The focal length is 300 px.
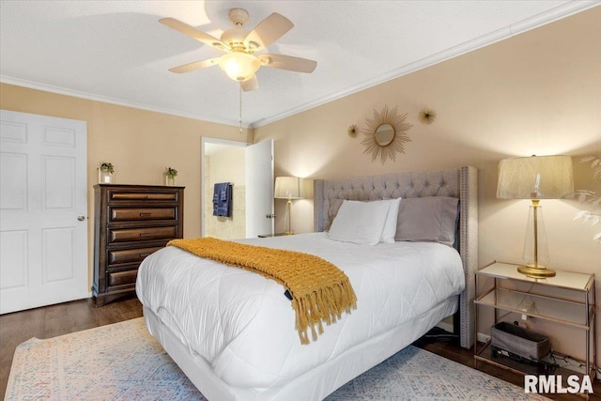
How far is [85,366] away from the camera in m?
2.04

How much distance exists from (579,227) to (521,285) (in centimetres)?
55

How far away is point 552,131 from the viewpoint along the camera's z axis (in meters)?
2.09

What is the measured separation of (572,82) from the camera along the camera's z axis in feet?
6.59

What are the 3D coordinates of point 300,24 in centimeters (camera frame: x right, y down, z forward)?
(0, -128, 219)

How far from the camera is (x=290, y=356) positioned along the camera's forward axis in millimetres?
1208

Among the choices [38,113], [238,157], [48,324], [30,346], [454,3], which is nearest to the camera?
[454,3]

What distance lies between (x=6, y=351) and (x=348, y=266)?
268 centimetres

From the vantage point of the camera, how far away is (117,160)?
12.5 ft

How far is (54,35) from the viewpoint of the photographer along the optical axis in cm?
232

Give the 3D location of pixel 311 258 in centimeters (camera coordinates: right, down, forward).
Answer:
(6, 33, 167)

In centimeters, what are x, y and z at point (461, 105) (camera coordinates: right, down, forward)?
(138, -81, 256)

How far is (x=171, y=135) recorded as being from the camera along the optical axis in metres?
4.27

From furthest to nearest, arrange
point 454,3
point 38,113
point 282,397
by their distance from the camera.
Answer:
point 38,113, point 454,3, point 282,397

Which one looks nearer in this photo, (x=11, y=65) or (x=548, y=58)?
(x=548, y=58)

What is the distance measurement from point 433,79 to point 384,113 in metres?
0.56

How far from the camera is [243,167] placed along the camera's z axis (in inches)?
236

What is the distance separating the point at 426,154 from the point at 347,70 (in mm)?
1130

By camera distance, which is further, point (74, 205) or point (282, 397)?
point (74, 205)

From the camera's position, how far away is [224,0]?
192 cm

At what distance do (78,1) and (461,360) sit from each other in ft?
11.6

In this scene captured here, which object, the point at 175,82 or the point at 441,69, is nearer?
the point at 441,69

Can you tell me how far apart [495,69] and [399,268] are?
1.81 m
